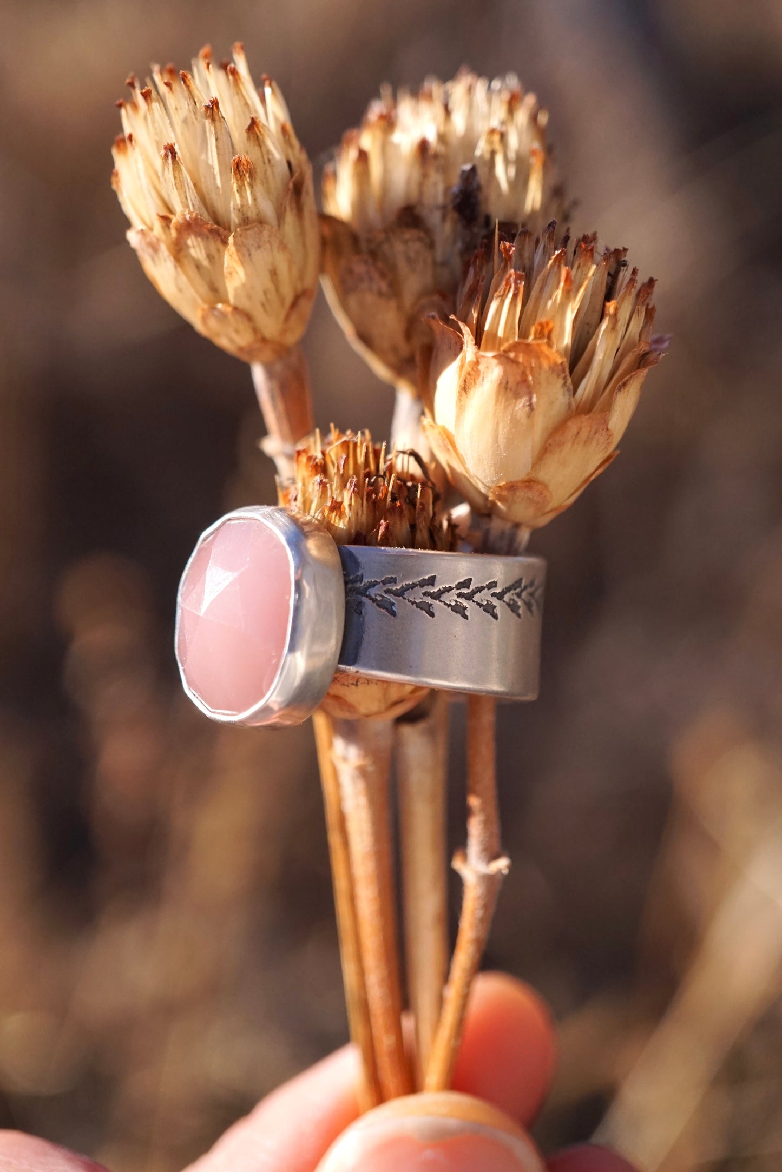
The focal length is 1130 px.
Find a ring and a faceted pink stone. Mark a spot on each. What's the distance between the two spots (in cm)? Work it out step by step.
Ring: pixel (347, 618), depth ≈ 6.7 cm
Faceted pink stone: pixel (234, 615), depth ≈ 6.8 cm
Difference in the image plane ≈ 0.7 cm
Depth difference = 6.8 - 6.7 = 0.1 cm
Distance = sqrt(difference in the image plane^2 + depth difference^2) = sqrt(0.7^2 + 0.1^2) = 0.7 cm
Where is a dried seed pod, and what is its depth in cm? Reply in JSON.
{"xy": [426, 205], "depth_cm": 7.5}
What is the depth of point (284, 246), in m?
0.071
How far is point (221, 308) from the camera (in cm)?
7.3
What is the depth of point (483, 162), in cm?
7.5
